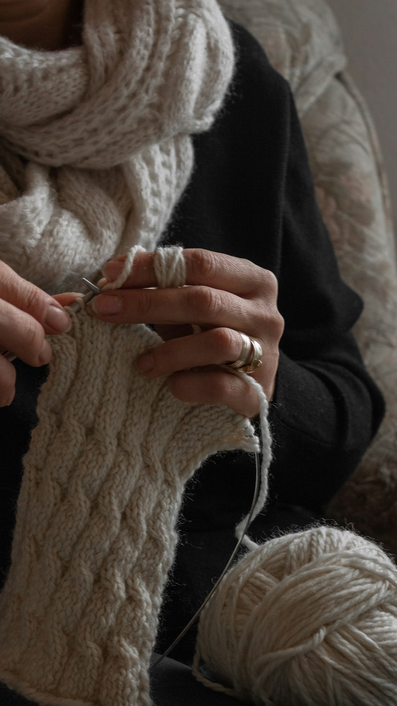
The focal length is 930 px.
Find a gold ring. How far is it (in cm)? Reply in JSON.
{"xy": [247, 356], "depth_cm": 52.3}
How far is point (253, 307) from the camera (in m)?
0.541
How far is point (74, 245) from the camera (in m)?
0.563
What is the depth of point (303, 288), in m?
0.694
